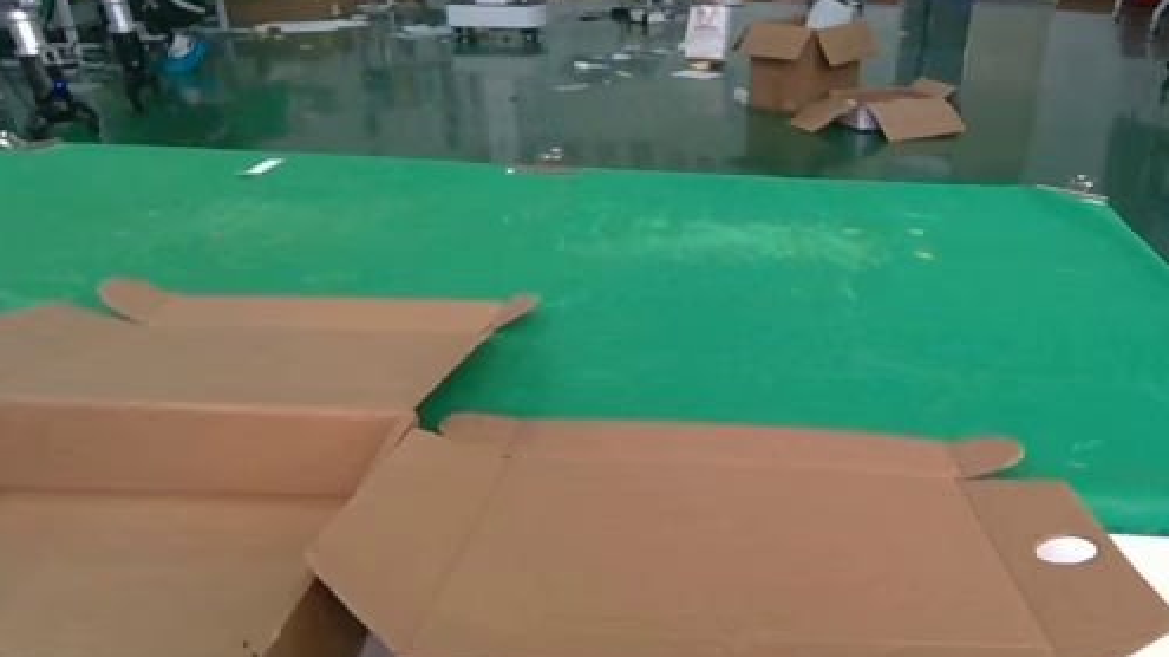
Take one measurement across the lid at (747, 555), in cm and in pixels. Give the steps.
Actual size: about 31.5 cm
Endpoints: (323, 535), (1137, 574)
Size in the image = sqrt((1137 - 323)^2 + (574 - 535)^2) = 815 px
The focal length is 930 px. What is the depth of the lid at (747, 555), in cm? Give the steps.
Depth = focal length * actual size / size in the image = 930 * 31.5 / 815 = 35.9 cm
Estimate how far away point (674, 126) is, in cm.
364.3
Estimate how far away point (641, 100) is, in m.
4.036
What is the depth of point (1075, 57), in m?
4.691
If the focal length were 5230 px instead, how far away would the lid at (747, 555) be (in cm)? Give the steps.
Depth = focal length * actual size / size in the image = 5230 * 31.5 / 815 = 202.1 cm
